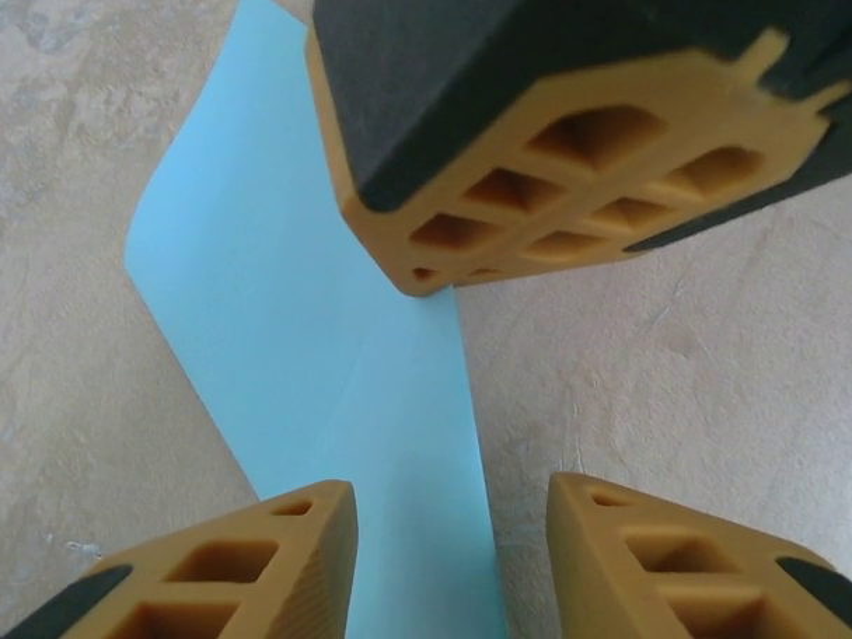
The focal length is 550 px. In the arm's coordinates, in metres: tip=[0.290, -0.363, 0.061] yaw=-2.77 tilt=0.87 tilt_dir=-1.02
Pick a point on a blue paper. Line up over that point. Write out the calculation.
Blue paper: at (325, 373)
Going straight down, the gripper lands at: (477, 506)
Offset right in the image: about -0.042 m
Offset up in the image: about 0.035 m
Image right, in the arm's axes = (cos(yaw), sin(yaw)) = (cos(-2.77), sin(-2.77)) = (-0.932, -0.363)
Image up, in the arm's axes = (-sin(yaw), cos(yaw)) = (0.363, -0.932)
Move = offset right * image right + offset up * image up = -0.042 * (-0.932, -0.363) + 0.035 * (0.363, -0.932) = (0.052, -0.017) m
New position = tip + move = (0.290, -0.363) + (0.052, -0.017) = (0.342, -0.380) m
Length of the move = sqrt(0.052^2 + (-0.017)^2) = 0.055 m
Already lined up (within 0.02 m)? 0.055 >= 0.02, so no
